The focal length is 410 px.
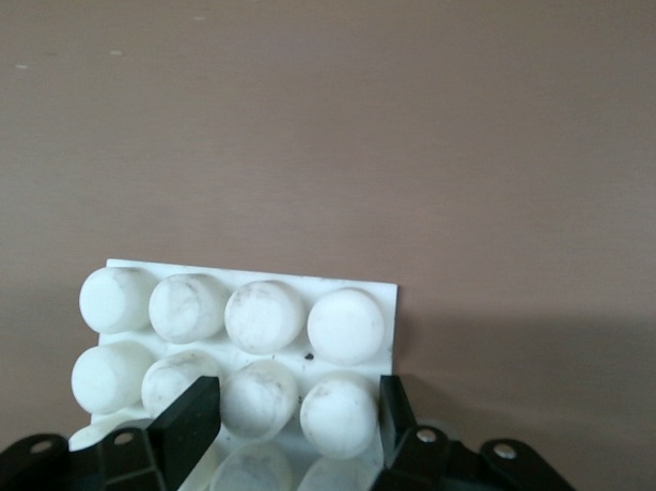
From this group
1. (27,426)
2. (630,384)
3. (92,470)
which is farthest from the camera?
(27,426)

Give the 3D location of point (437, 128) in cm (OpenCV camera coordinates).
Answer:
(4.4, -4.7, 16.7)

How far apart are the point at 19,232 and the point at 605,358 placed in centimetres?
26.6

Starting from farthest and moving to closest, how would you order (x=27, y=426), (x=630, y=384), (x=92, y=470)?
(x=27, y=426) → (x=630, y=384) → (x=92, y=470)

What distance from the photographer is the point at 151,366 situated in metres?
0.157

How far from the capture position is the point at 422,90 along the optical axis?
169mm

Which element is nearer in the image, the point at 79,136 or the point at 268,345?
the point at 268,345

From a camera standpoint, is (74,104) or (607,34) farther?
(74,104)

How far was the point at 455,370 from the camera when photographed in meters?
0.159

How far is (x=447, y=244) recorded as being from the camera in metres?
0.163

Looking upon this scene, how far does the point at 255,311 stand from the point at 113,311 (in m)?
0.060

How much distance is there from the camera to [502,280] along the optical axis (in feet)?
0.516

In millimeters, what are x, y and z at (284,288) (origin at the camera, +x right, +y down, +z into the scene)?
(-16, 16, 155)

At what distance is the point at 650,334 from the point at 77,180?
252 millimetres

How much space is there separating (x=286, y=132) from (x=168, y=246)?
7.4 centimetres

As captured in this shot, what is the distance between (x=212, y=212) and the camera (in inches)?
7.27

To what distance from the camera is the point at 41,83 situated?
21.0 centimetres

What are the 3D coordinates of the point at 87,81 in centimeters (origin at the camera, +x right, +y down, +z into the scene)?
(-12.0, -8.2, 20.4)

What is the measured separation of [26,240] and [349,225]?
0.164 m

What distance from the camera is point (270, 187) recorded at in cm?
18.0

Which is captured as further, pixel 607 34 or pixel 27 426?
pixel 27 426

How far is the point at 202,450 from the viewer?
0.136 metres
